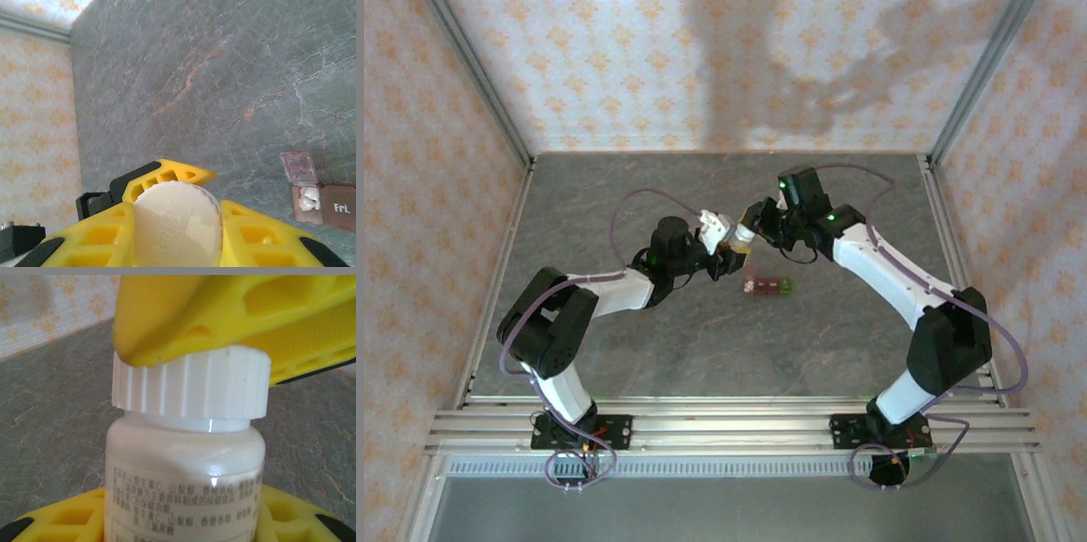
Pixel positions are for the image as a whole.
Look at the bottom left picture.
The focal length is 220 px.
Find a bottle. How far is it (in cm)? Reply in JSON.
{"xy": [183, 458], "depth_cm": 5.2}
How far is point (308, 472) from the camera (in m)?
0.279
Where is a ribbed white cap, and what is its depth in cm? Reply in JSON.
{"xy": [192, 383], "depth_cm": 5.2}
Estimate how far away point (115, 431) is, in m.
0.061
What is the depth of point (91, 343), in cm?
47.2
